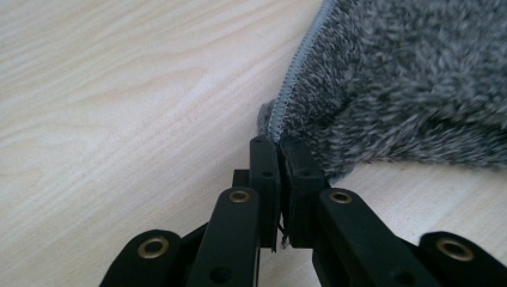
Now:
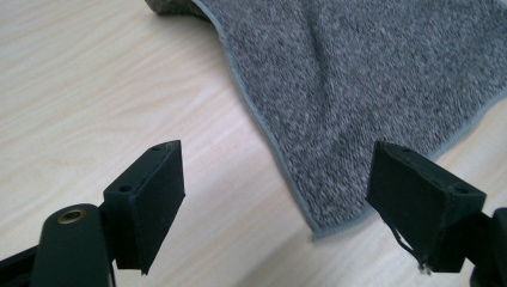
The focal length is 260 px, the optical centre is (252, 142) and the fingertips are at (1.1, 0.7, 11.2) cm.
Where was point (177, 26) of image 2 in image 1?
out of view
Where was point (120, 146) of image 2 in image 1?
[82, 153]
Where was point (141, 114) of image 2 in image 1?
[116, 104]
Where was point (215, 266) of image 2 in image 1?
out of view
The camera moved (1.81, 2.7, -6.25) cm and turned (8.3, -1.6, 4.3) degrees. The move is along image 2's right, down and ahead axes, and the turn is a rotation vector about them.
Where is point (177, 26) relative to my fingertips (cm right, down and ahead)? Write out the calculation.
Same point in image 1: out of view, so can't triangulate
Estimated depth ≈ 24.7 cm
Right of the camera ≈ -7.2 cm
Down from the camera ≈ -11.2 cm
From the fingertips = (right, down, depth) − fingertips = (-7.2, -11.2, 24.7) − (1.1, 0.7, 11.2) = (-8.3, -11.9, 13.5) cm
Between the fingers? no
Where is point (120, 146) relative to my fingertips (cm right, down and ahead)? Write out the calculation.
Same point in image 1: (82, 153)
Lens distortion: small
Corrected for the turn = (82, 153) rotated by (-8.3, 1.6, -4.3) degrees = (92, 203)
Disparity in y = 203 − 146 = 57 px
Pixels from centre = 203 − 142 = 61 px
Depth = (focal length × move down − pixels from centre × move ahead) / disparity = (260 × 2.7 − 61 × (-6.25)) / 57 = (702 − (-381.25)) / 57 = 1083.25 / 57 = 19.0 cm
Right of the camera = (x − centre x) × depth / focal length = (120 − 252) × 19.0 / 260 = -9.6 cm
Down from the camera = (y − centre y) × depth / focal length = (146 − 142) × 19.0 / 260 = 0.3 cm
From the fingertips = (right, down, depth) − fingertips = (-9.6, 0.3, 19.0) − (1.1, 0.7, 11.2) = (-10.7, -0.4, 7.8) cm
Between the fingers? no
